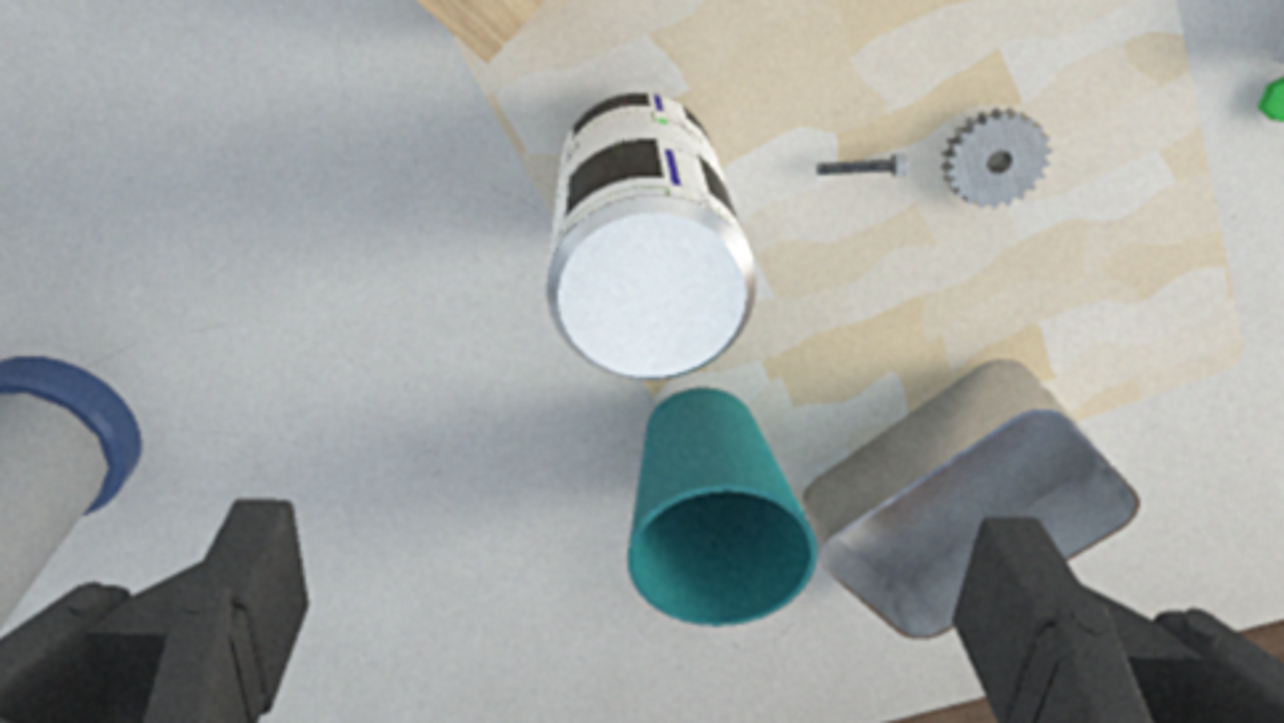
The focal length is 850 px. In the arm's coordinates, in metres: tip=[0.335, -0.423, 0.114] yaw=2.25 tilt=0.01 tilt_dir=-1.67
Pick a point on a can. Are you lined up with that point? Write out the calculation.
Can: at (647, 243)
Going straight down, the gripper lands at: (618, 231)
Error right in the picture ≈ 0.009 m
Error up in the picture ≈ -0.003 m
Picture right, in the arm's axes = (cos(yaw), sin(yaw)) = (cos(2.25), sin(2.25)) = (-0.628, 0.778)
Picture up, in the arm's axes = (-sin(yaw), cos(yaw)) = (-0.778, -0.628)
Move = error right × picture right + error up × picture up = 0.009 × (-0.628, 0.778) + (-0.003) × (-0.778, -0.628) = (-0.003, 0.009) m
New position = tip + move = (0.335, -0.423) + (-0.003, 0.009) = (0.332, -0.414) m
Distance to move = √((-0.003)² + 0.009²) = 0.009 m
Lined up (within 0.02 m)? 0.009 < 0.02, so yes
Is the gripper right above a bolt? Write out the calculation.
Bolt: at (865, 166)
Going straight down, the gripper lands at: (618, 231)
Error right in the picture ≈ 0.109 m
Error up in the picture ≈ -0.019 m (measured in the arm's xy plane; from this camera angle, the point appears above the landing spot)
Picture right, in the arm's axes = (cos(yaw), sin(yaw)) = (cos(2.25), sin(2.25)) = (-0.628, 0.778)
Picture up, in the arm's axes = (-sin(yaw), cos(yaw)) = (-0.778, -0.628)
Move = error right × picture right + error up × picture up = 0.109 × (-0.628, 0.778) + (-0.019) × (-0.778, -0.628) = (-0.054, 0.097) m
New position = tip + move = (0.335, -0.423) + (-0.054, 0.097) = (0.281, -0.326) m
Distance to move = √((-0.054)² + 0.097²) = 0.111 m
Lined up (within 0.02 m)? 0.111 ≥ 0.02, so no
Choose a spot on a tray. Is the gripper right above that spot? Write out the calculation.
Tray: at (947, 511)
Going straight down, the gripper lands at: (618, 231)
Error right in the picture ≈ 0.186 m
Error up in the picture ≈ -0.213 m
Picture right, in the arm's axes = (cos(yaw), sin(yaw)) = (cos(2.25), sin(2.25)) = (-0.628, 0.778)
Picture up, in the arm's axes = (-sin(yaw), cos(yaw)) = (-0.778, -0.628)
Move = error right × picture right + error up × picture up = 0.186 × (-0.628, 0.778) + (-0.213) × (-0.778, -0.628) = (0.049, 0.278) m
New position = tip + move = (0.335, -0.423) + (0.049, 0.278) = (0.384, -0.145) m
Distance to move = √(0.049² + 0.278²) = 0.282 m
Lined up (within 0.02 m)? 0.282 ≥ 0.02, so no
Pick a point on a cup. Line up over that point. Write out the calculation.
Cup: at (716, 535)
Going straight down, the gripper lands at: (618, 231)
Error right in the picture ≈ 0.057 m
Error up in the picture ≈ -0.198 m
Picture right, in the arm's axes = (cos(yaw), sin(yaw)) = (cos(2.25), sin(2.25)) = (-0.628, 0.778)
Picture up, in the arm's axes = (-sin(yaw), cos(yaw)) = (-0.778, -0.628)
Move = error right × picture right + error up × picture up = 0.057 × (-0.628, 0.778) + (-0.198) × (-0.778, -0.628) = (0.118, 0.169) m
New position = tip + move = (0.335, -0.423) + (0.118, 0.169) = (0.453, -0.254) m
Distance to move = √(0.118² + 0.169²) = 0.206 m
Already lined up (within 0.02 m)? 0.206 ≥ 0.02, so no
